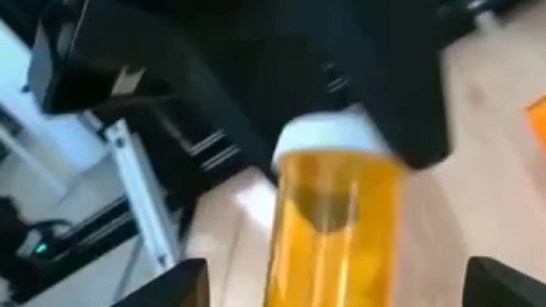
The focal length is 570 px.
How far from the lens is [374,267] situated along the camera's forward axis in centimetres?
9.8

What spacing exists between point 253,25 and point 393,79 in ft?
0.186

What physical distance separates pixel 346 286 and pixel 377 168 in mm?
22

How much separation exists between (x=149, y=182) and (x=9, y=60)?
3.929 meters

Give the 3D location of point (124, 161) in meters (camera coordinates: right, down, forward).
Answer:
(-0.134, 0.008, 0.517)

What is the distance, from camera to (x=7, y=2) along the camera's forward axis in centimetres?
47.6

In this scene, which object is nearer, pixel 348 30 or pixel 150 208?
pixel 348 30

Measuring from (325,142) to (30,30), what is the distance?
45.1 cm

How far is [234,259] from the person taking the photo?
17.10 inches

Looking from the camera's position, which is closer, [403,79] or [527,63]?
[403,79]

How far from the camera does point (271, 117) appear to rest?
131mm

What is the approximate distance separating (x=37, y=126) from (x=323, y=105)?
436.7 cm

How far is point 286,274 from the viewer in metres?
0.099

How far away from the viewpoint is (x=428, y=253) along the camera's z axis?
11.97 inches

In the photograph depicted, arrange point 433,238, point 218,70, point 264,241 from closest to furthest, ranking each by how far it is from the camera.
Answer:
point 218,70, point 433,238, point 264,241

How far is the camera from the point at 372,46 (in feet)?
0.327

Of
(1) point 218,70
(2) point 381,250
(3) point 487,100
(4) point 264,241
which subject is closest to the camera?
(2) point 381,250

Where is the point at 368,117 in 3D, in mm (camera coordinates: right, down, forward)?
(18, -6, 104)

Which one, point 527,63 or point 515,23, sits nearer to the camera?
point 527,63

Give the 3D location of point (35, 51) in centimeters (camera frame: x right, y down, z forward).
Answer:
(-7.4, -3.1, 17.9)

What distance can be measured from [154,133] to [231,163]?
0.078 m

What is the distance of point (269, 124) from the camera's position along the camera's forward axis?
0.425ft

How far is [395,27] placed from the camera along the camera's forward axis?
10.1 centimetres
